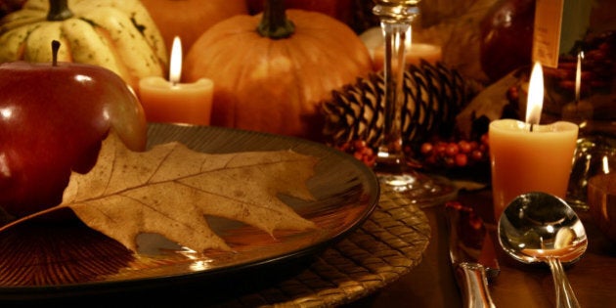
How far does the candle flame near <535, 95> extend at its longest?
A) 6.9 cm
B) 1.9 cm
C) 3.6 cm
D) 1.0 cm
C)
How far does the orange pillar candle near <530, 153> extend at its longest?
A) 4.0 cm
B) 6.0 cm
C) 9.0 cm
C)
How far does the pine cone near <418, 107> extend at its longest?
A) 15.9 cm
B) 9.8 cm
B)
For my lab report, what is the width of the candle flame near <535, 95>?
0.8 cm
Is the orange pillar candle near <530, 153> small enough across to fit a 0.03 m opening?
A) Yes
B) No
B)
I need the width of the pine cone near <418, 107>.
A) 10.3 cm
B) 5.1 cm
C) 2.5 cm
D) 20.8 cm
B)
